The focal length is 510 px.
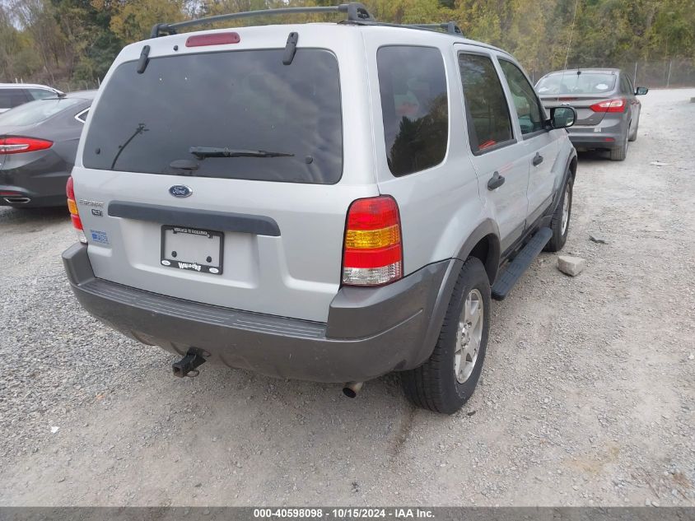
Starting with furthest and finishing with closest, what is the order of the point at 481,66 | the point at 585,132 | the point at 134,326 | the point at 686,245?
the point at 585,132 → the point at 686,245 → the point at 481,66 → the point at 134,326

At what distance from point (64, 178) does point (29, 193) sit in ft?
1.42

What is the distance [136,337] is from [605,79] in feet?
30.5

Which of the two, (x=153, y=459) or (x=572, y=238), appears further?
(x=572, y=238)

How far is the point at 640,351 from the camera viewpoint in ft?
10.9

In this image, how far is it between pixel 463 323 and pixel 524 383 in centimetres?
69

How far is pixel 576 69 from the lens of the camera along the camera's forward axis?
31.5 feet

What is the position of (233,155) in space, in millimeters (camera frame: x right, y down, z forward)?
(-477, -437, 2127)

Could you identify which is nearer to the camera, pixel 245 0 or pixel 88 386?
pixel 88 386

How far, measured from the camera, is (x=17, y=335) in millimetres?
3723

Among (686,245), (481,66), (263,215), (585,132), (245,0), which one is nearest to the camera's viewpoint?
(263,215)

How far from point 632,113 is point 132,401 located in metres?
10.3

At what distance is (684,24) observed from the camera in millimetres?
44444

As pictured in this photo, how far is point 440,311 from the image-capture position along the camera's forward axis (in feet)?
7.60

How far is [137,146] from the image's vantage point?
239 centimetres

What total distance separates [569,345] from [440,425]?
1.26 metres

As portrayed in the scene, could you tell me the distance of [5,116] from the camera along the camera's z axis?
690 centimetres

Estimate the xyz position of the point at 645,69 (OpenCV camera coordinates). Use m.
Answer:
(24.84, -15.94, 42.42)

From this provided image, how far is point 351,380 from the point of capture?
2143 mm

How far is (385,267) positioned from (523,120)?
7.53 feet

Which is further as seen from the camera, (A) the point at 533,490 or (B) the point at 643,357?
(B) the point at 643,357

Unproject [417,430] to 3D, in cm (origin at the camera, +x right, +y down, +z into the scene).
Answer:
(37, 90, 271)

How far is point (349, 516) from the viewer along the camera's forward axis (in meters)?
2.21
